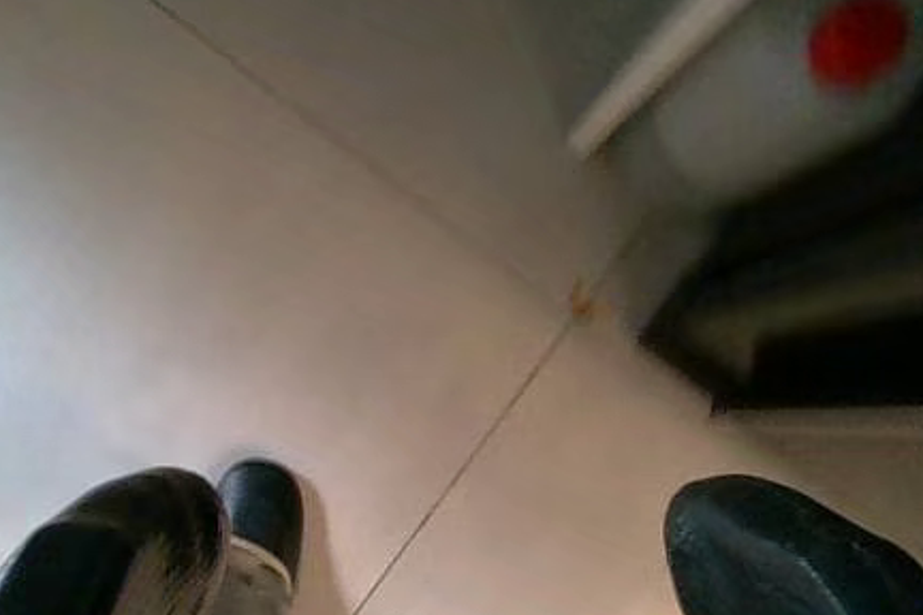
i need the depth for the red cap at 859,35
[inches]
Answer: Close to 17.3 in.
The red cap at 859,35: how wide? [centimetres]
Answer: It's about 5.7 cm across.
